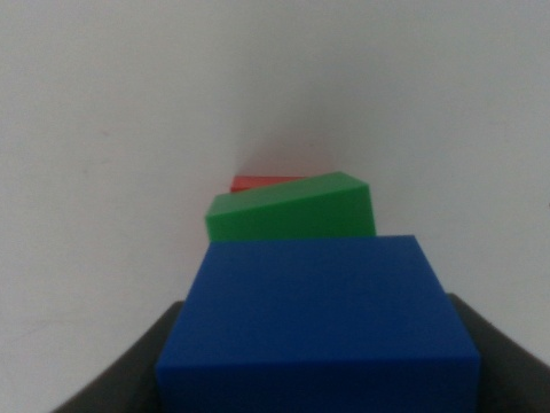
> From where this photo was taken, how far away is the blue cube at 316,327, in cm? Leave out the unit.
9.9
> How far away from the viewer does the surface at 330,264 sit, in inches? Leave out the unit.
5.0
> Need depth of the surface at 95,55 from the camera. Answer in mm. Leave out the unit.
241
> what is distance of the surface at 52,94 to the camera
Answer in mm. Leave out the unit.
243
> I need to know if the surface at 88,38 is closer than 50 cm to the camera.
Yes
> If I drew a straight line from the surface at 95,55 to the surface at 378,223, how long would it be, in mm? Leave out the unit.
153
